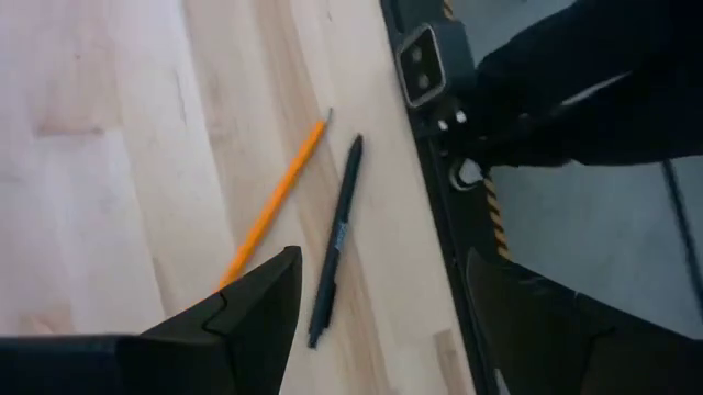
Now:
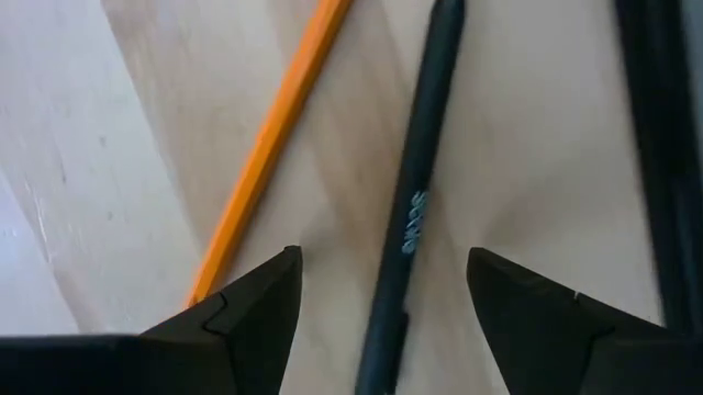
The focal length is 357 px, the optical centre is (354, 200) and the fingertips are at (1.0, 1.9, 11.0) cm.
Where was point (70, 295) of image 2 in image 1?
[161, 277]
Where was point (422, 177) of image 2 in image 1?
[345, 213]
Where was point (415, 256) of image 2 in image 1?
[340, 254]
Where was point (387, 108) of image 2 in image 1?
[329, 188]
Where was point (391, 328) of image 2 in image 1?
[328, 291]
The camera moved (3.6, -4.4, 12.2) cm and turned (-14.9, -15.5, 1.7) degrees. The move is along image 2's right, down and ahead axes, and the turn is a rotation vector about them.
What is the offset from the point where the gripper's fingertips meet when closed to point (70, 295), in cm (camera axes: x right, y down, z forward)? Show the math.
Same point in image 1: (161, 277)
Lens distortion: small
Corrected for the turn = (161, 277) rotated by (14.9, 15.5, -1.7) degrees = (276, 183)
Disparity in x = 276 - 70 = 206 px
Pixels from centre = 276 - 354 = -78 px
Depth = (focal length × move right - pixels from centre × move ahead) / disparity = (357 × 3.6 - (-78) × 12.2) / 206 = (1285.2 - (-951.6)) / 206 = 2236.8 / 206 = 10.9 cm
Right of the camera ≈ -8.8 cm
Down from the camera ≈ 3.0 cm
From the fingertips = (right, down, depth) - fingertips = (-8.8, 3.0, 10.9) - (1.0, 1.9, 11.0) = (-9.8, 1.1, -0.1) cm
Between the fingers? no
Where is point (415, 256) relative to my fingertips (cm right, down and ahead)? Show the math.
Same point in image 1: (340, 254)
Lens distortion: small
Corrected for the turn = (340, 254) rotated by (14.9, 15.5, -1.7) degrees = (439, 159)
Disparity in y = 159 - 256 = -97 px
Pixels from centre = 159 - 200 = -41 px
Depth = (focal length × move down - pixels from centre × move ahead) / disparity = (357 × (-4.4) - (-41) × 12.2) / (-97) = (-1570.8 - (-500.2)) / (-97) = -1070.6 / (-97) = 11.0 cm
Right of the camera = (x - centre x) × depth / focal length = (415 - 354) × 11.0 / 357 = 1.9 cm
Down from the camera = (y - centre y) × depth / focal length = (256 - 200) × 11.0 / 357 = 1.7 cm
From the fingertips = (right, down, depth) - fingertips = (1.9, 1.7, 11.0) - (1.0, 1.9, 11.0) = (0.9, -0.2, 0.0) cm
Between the fingers? yes
